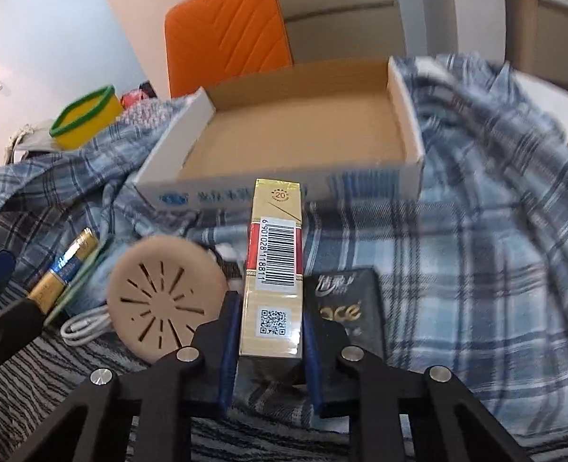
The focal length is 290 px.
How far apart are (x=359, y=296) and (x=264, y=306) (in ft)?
0.21

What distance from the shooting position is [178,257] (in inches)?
6.07

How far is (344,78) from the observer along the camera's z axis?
0.965ft

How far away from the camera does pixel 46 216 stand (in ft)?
0.90

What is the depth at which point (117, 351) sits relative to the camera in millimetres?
144

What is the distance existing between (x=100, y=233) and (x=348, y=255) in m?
0.23

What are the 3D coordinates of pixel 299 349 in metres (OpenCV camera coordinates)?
(0.005, 0.038, 0.089)

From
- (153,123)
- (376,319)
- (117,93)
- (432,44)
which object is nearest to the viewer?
(376,319)

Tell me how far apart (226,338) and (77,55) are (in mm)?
3329

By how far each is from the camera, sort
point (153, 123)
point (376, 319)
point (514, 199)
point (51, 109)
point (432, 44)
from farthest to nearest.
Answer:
point (51, 109) > point (432, 44) > point (153, 123) > point (514, 199) > point (376, 319)

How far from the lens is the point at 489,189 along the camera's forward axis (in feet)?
0.56

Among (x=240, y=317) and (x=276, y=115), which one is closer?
(x=240, y=317)

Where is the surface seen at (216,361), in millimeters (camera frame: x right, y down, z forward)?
(-19, 39, 78)

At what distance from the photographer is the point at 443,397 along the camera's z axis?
0.06 metres

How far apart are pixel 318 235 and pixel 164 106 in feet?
1.27

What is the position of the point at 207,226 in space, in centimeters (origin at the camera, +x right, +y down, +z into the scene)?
(-6.3, -0.3, 23.6)

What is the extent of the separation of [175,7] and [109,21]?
290.3 cm

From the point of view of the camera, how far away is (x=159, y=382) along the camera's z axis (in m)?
0.06

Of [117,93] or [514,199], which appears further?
[117,93]

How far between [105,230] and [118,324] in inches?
5.51

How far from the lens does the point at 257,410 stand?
12.8cm

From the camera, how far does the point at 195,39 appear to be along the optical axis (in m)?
0.58

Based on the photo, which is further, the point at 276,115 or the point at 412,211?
the point at 276,115
